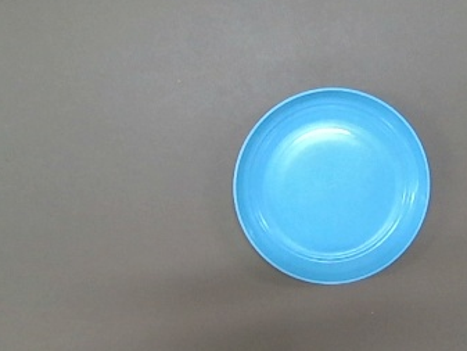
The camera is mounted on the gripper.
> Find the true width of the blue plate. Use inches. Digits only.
7.8
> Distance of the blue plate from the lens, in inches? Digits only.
21.9
